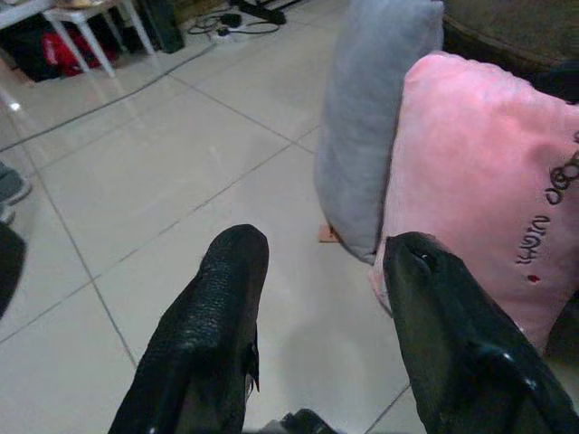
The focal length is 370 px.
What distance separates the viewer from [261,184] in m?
0.905

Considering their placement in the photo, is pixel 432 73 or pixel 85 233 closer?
pixel 432 73

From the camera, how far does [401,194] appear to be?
49.6 centimetres

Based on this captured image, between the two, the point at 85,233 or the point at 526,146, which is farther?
the point at 85,233

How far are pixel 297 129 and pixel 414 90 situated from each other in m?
0.596

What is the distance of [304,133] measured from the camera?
3.329 ft

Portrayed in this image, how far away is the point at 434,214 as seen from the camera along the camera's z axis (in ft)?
1.457

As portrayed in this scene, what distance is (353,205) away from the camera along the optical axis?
2.062ft

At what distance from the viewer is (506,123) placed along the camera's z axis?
1.144ft

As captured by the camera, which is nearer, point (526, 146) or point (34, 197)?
point (526, 146)

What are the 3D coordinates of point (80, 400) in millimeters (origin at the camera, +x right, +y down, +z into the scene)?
(-368, 319, 629)

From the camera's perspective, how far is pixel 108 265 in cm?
83.3

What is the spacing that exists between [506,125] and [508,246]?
0.120 metres

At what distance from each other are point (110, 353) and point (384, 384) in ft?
1.616

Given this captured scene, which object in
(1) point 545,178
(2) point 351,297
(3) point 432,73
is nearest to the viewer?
(1) point 545,178

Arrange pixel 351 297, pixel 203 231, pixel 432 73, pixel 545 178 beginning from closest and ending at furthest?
pixel 545 178 → pixel 432 73 → pixel 351 297 → pixel 203 231

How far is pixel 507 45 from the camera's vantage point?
16.46 inches

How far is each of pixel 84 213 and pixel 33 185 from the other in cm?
29.0

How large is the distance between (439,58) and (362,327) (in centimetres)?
41.7

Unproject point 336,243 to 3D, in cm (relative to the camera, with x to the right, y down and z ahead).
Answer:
(8.3, 5.7, 74.4)

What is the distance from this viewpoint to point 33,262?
89.0cm

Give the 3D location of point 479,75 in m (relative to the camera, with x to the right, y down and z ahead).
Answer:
(0.187, -0.143, 0.378)

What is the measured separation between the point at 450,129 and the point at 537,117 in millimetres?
86
